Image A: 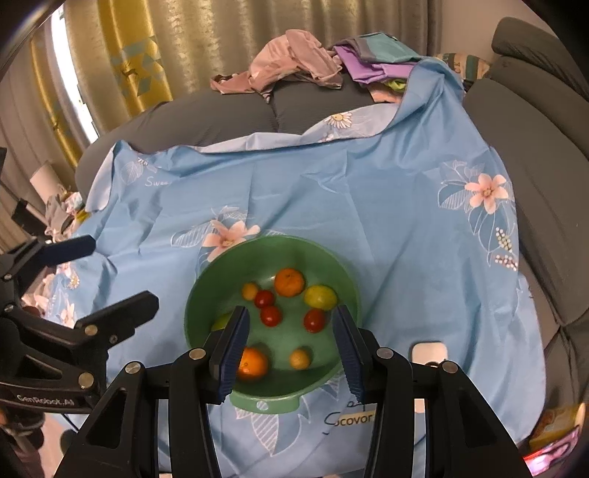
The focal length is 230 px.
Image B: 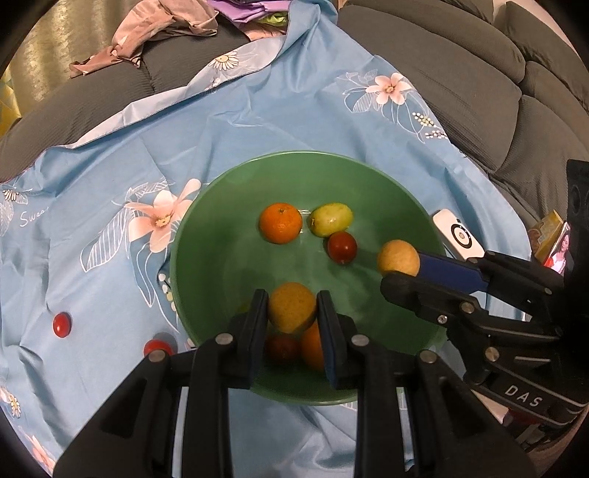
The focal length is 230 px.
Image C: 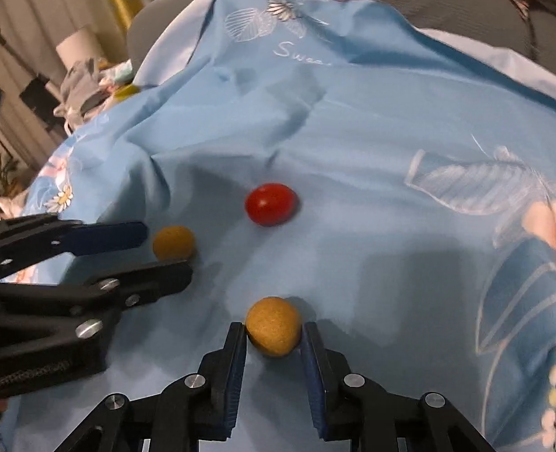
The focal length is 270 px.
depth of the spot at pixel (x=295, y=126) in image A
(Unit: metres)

0.54 metres

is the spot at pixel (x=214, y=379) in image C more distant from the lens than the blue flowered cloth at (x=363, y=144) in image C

No

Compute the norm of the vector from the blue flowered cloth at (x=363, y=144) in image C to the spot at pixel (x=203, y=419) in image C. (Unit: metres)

0.16 metres

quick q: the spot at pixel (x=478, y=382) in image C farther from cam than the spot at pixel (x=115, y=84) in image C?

No

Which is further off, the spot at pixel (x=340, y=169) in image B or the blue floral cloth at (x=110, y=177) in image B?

The blue floral cloth at (x=110, y=177) in image B

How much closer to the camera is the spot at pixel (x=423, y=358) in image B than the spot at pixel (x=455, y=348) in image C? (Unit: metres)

0.04 metres

